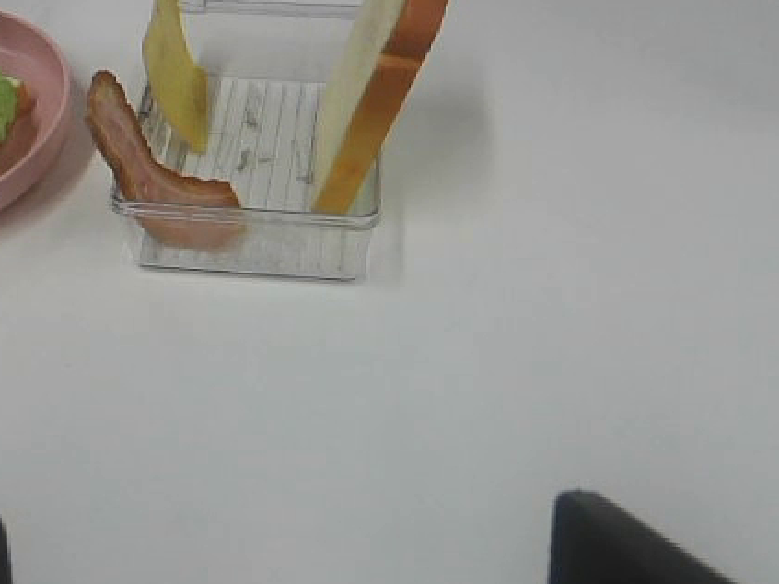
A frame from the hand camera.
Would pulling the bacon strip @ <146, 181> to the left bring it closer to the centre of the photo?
no
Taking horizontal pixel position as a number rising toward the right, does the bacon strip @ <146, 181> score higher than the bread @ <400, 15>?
no
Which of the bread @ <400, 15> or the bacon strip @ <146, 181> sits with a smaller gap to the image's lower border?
the bacon strip
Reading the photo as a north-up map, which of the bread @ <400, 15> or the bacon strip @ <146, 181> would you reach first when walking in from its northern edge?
the bread
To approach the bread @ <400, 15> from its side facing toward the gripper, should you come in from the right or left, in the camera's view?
left
